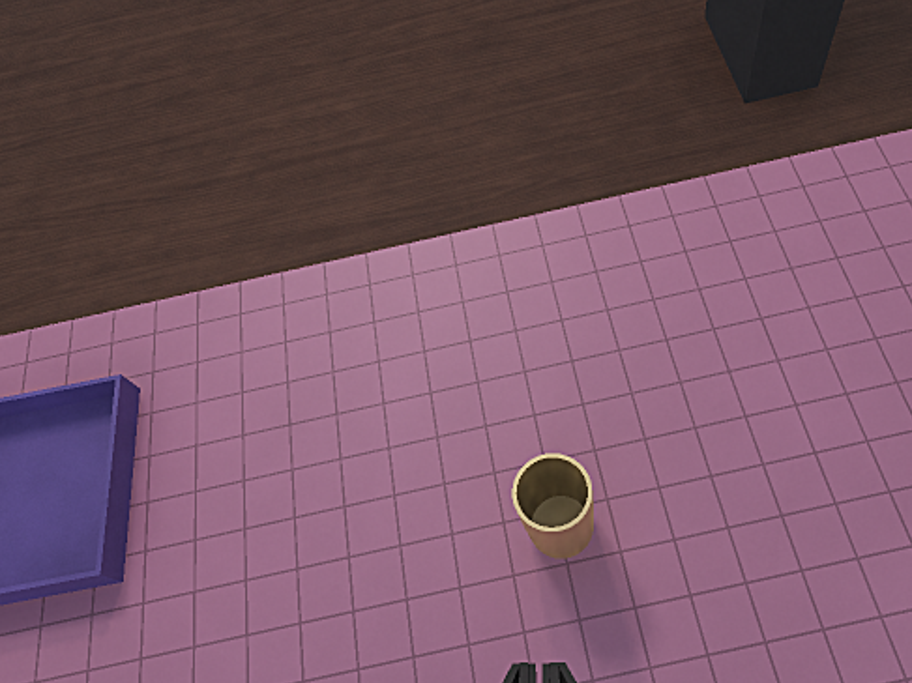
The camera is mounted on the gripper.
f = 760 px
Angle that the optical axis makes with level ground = 60 deg
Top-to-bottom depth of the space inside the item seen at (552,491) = 0.053 meters
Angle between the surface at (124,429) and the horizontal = 89 deg
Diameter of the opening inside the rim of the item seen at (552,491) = 0.029 meters
